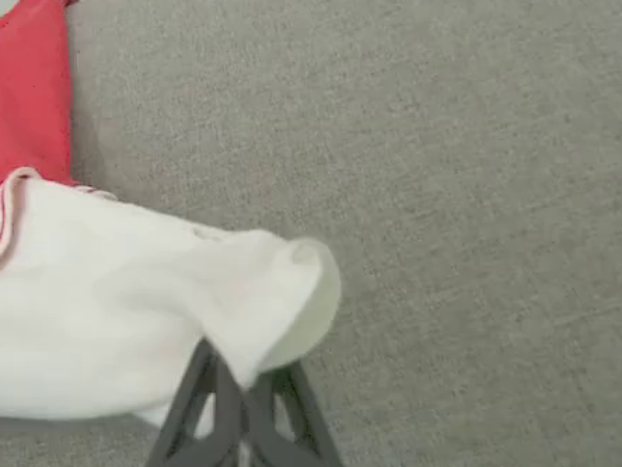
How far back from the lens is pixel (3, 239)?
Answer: 16 centimetres
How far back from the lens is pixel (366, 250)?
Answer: 21 centimetres
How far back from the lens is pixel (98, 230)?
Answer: 16 centimetres
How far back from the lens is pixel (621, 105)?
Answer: 22 centimetres
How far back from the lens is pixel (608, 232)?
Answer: 19 centimetres
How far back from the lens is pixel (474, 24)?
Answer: 26 centimetres
